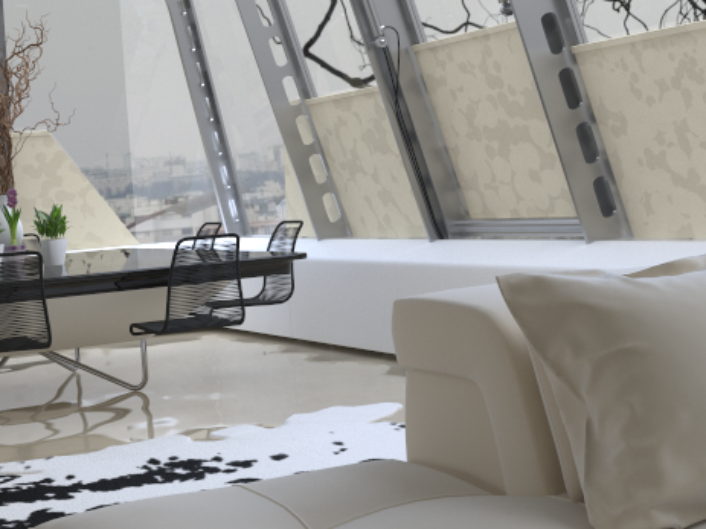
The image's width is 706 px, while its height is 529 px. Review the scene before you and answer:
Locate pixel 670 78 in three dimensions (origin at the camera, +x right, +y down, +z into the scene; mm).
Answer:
(1491, -876, 6355)

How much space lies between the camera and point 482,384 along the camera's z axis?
2910 mm

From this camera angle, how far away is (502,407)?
2.84 m

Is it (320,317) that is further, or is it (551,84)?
(320,317)

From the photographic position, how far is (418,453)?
3214mm

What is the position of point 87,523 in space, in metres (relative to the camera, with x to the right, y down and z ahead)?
(-0.53, 0.51, 2.72)

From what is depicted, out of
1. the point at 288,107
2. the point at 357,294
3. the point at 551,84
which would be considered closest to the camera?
the point at 551,84

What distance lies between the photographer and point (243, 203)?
1141 cm

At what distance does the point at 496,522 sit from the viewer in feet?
8.17

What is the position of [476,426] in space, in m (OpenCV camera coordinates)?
(0.27, 0.35, 2.98)

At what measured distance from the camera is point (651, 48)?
20.9 feet

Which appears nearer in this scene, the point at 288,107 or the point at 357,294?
the point at 357,294

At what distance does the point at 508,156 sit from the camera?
773 cm

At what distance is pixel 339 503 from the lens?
2.77m

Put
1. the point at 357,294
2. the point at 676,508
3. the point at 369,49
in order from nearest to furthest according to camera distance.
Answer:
the point at 676,508 < the point at 369,49 < the point at 357,294

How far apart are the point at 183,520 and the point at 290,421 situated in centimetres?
385

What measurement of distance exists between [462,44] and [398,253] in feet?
4.66

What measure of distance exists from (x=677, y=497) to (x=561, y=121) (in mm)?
4639

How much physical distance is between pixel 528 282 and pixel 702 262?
1.22 feet

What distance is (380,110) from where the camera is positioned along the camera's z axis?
8.75 metres

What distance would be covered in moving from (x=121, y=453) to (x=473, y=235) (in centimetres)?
300

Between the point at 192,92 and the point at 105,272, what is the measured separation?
4.28 metres

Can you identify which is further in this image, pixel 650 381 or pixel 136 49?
pixel 136 49
